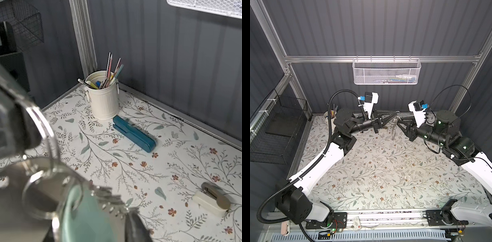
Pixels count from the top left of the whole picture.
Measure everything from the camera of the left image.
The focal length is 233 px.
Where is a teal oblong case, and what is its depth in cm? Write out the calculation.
Position in the image: (134, 134)
Endpoints: (112, 118), (154, 148)
Span in the image = √((154 - 112)² + (148 - 118)²) = 52 px
Real span ≈ 14.4 cm
Distance = focal length · real span / span in the image = 233 · 14.4 / 52 = 64.5 cm
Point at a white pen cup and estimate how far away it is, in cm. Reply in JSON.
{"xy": [103, 103], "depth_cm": 70.5}
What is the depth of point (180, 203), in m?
0.512
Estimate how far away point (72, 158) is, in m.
0.649
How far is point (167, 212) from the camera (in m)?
0.503
